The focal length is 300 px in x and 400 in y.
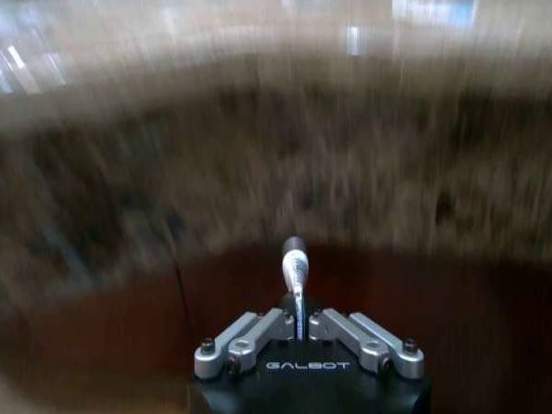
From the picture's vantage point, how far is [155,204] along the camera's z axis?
37.5 cm

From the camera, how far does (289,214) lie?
42.7 cm

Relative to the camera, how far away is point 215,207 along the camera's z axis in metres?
0.407

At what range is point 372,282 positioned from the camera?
19.07 inches

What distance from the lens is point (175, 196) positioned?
380 mm

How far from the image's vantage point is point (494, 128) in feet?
1.069

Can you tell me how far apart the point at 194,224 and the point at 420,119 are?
0.970 feet

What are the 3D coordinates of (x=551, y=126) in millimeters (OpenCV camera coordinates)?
(293, -64, 312)

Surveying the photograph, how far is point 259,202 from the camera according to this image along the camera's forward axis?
1.395 feet

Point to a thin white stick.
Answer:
[295, 274]

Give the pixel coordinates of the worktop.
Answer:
(280, 156)

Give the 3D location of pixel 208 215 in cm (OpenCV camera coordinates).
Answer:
(-9.0, 0.9, 40.7)

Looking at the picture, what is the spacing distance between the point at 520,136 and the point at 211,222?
0.376 meters

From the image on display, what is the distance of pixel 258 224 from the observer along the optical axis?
0.440 meters
